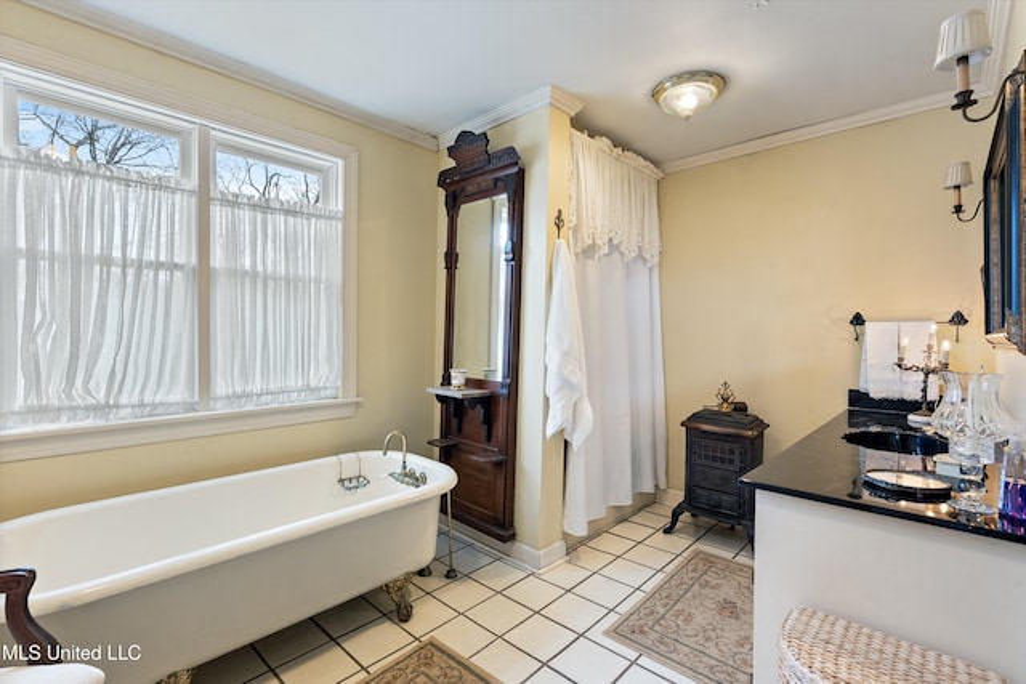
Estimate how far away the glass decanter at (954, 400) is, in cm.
142.5
